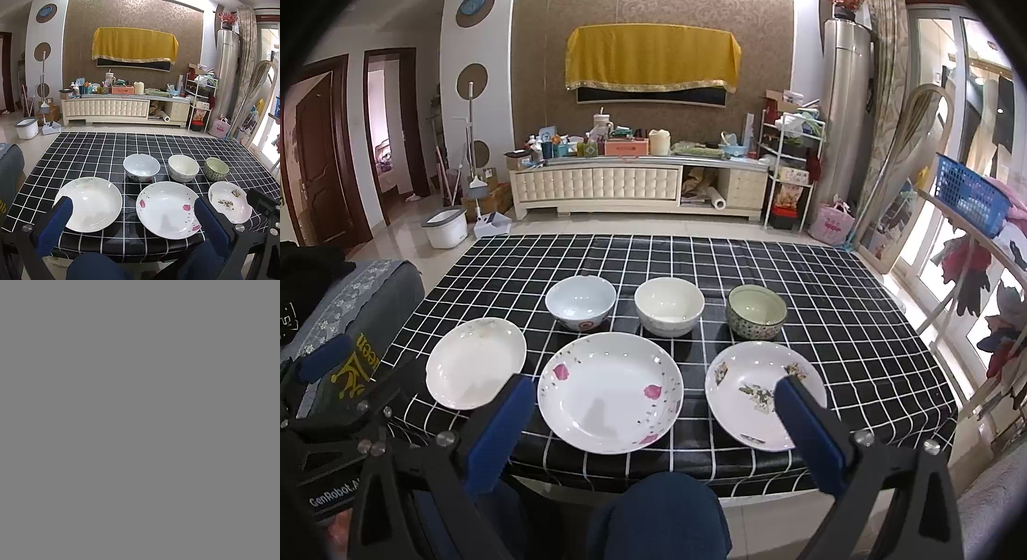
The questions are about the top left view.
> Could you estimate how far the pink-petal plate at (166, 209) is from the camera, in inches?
approximately 14.2 inches
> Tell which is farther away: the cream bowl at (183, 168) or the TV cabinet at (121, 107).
the TV cabinet
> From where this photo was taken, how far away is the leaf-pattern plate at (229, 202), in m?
approximately 0.374 metres
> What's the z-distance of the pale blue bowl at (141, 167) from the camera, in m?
approximately 0.477 metres
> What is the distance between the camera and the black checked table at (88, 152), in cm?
approximately 56.8 centimetres
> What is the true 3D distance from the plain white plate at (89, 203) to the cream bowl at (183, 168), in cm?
approximately 34.0 centimetres
